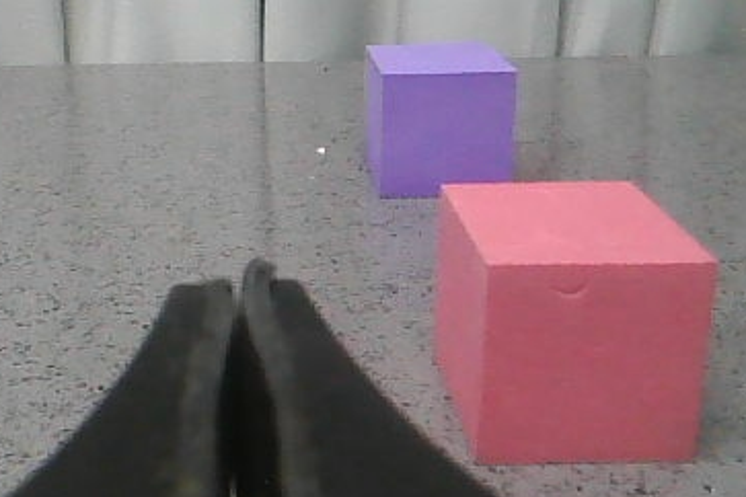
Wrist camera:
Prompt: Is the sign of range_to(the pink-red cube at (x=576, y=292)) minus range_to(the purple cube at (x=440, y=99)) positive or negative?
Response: negative

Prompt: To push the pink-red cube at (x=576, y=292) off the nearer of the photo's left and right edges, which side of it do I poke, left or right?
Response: left

